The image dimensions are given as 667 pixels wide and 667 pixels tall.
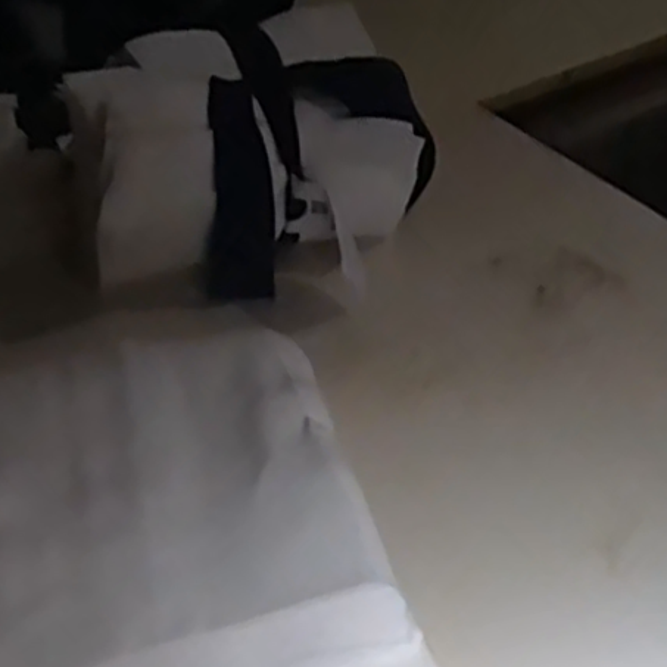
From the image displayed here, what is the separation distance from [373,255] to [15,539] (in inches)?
11.97

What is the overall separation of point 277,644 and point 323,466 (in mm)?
81

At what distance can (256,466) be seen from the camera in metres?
0.407

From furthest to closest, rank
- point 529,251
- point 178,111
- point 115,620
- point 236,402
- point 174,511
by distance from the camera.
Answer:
point 529,251, point 178,111, point 236,402, point 174,511, point 115,620

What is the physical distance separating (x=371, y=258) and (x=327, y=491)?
0.826 ft

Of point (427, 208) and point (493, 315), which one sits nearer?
point (493, 315)

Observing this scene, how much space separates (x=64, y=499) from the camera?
0.400 metres

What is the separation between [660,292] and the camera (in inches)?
23.42

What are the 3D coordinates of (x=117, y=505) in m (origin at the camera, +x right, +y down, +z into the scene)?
(-0.089, 0.071, 0.399)

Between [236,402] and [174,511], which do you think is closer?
[174,511]

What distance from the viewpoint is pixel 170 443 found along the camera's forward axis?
421mm

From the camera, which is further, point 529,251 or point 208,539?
point 529,251

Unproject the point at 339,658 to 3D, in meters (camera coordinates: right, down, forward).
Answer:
(0.002, 0.123, 0.361)

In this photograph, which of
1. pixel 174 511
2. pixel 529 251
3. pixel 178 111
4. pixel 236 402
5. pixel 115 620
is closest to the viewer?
pixel 115 620

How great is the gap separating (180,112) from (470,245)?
202 millimetres

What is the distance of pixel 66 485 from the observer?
40.6cm

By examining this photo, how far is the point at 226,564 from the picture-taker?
37.1 cm

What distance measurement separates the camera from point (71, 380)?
1.492 feet

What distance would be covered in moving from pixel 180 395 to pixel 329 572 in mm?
121

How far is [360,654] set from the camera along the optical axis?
36.3 centimetres

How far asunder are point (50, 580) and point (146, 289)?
23.4 cm

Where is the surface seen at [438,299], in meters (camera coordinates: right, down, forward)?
(0.063, -0.020, 0.591)

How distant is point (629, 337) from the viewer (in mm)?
575
